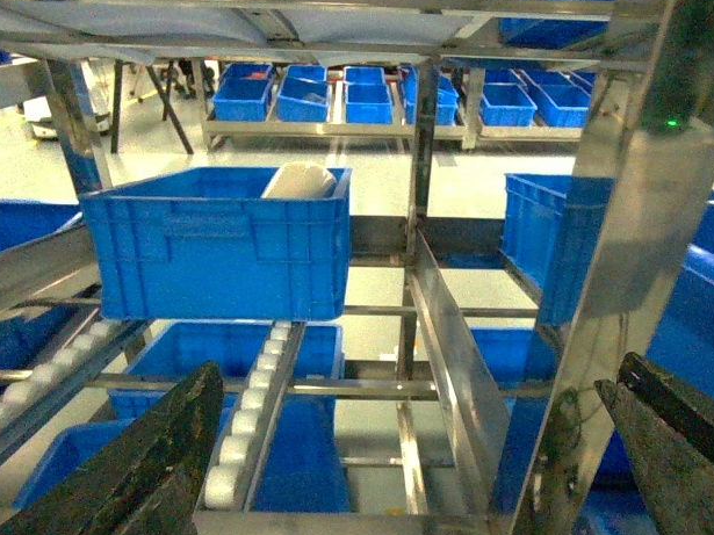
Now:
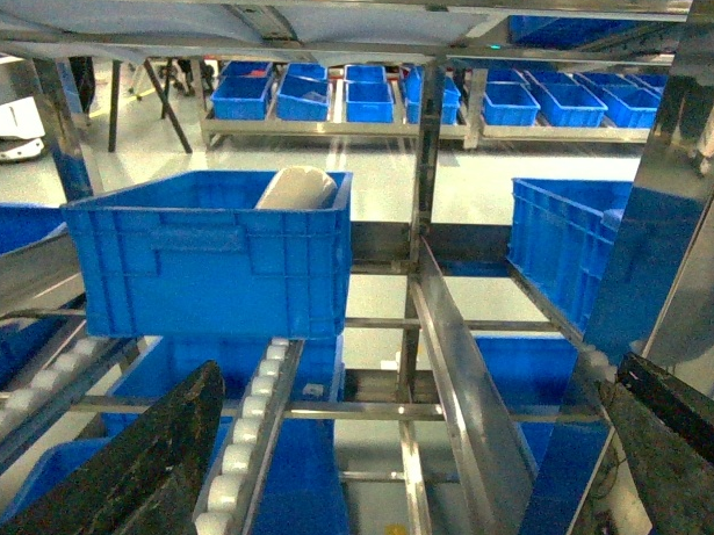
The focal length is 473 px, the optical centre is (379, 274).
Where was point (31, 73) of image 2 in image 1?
[45, 74]
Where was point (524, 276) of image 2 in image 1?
[516, 267]
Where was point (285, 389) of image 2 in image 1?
[286, 372]
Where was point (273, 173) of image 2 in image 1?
[275, 169]
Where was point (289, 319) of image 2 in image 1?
[291, 302]
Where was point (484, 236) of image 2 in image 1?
[478, 229]
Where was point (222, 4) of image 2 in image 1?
[230, 7]
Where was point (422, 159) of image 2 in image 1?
[417, 157]
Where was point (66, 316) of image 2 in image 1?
[79, 304]
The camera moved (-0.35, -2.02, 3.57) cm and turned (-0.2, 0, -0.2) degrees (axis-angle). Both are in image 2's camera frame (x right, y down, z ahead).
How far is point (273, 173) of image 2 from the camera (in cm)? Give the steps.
Same point in image 1: (275, 169)
Lens distortion: small
Without the rotation = (275, 169) rotated by (0.2, 0, 0.2) degrees = (275, 167)
Parallax in y = 167 - 173 = -6 px, too small to triangulate
Estimated depth ~ 89.6 cm
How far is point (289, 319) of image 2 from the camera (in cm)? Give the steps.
Same point in image 1: (291, 302)
Lens distortion: small
Without the rotation = (291, 302) rotated by (0.2, 0, 0.2) degrees = (291, 300)
Parallax in y = 300 - 319 = -19 px
Pixels from centre = 300 - 274 = 26 px
Depth = (focal length * move down - pixels from centre * move ahead) / parallax = (473 * (-2.02) - 26 * 3.57) / (-19) = (-955.46 - 92.82) / (-19) = -1048.28 / (-19) = 55.2 cm
